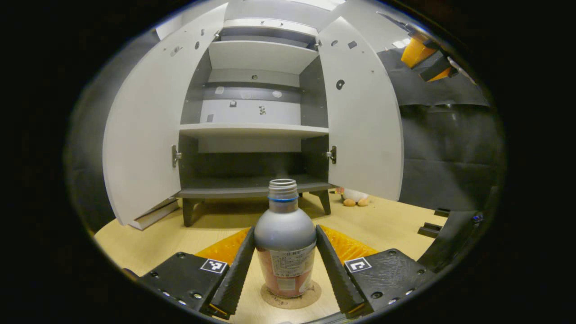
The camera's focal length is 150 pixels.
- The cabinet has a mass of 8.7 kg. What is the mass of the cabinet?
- 8.7 kg
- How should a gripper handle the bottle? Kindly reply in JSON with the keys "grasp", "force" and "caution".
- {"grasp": "close both fingers evenly around the sides of the body", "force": "gentle to moderate", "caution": "keep it upright, as the top appears to have no cap"}
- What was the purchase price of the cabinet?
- The price of the cabinet cannot be determined from the photo.
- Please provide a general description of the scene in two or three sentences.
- A bottle stands on a light wooden surface between the two dark fingers of a gripper. Behind it is a white and dark grey cabinet on angled legs, with both doors open and its shelves visible. The view is circular, as if through a wide-angle lens, and dark material covers part of the background.
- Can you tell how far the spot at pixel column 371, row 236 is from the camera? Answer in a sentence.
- The spot at pixel column 371, row 236 sits 302 millimeters from the camera.
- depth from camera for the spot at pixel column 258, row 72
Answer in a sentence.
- The spot at pixel column 258, row 72 lies at roughly 597 millimeters from the camera.
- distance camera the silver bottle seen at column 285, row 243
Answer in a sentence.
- Relative to the camera, the silver bottle seen at column 285, row 243 sits at a depth of 99 millimeters.
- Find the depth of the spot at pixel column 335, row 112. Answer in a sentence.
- Relative to the camera, the spot at pixel column 335, row 112 sits at a depth of 400 millimeters.
